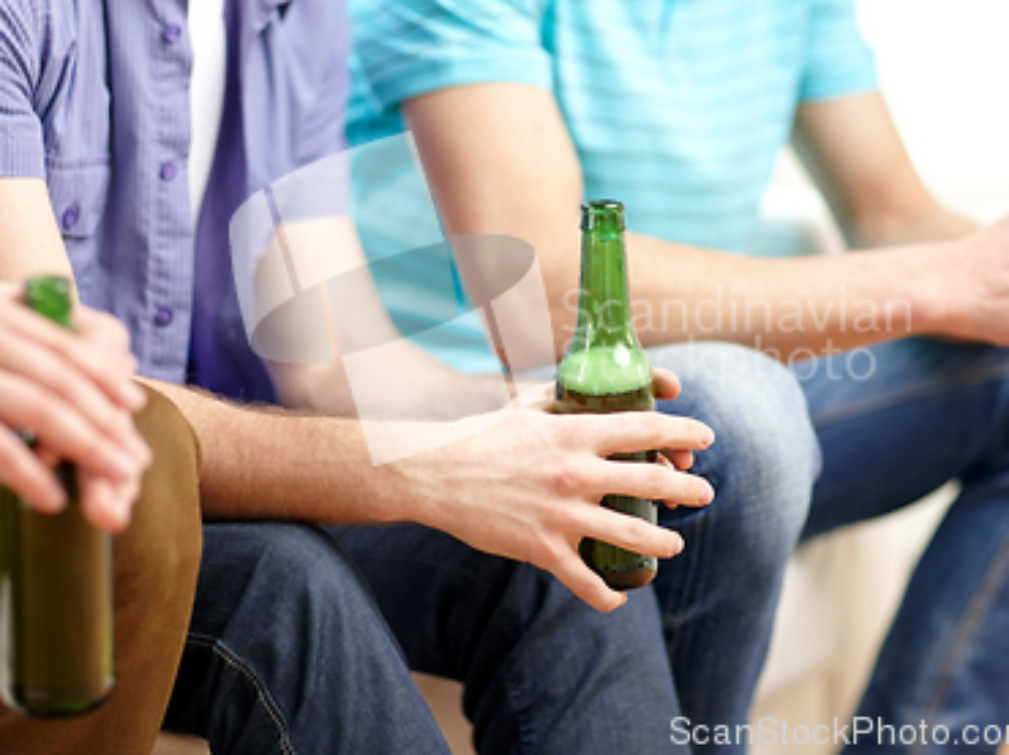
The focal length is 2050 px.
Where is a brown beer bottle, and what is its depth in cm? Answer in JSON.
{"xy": [50, 584], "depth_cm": 105.2}
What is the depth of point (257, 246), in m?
1.567
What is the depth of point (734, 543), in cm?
149.6
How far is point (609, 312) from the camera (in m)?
1.352
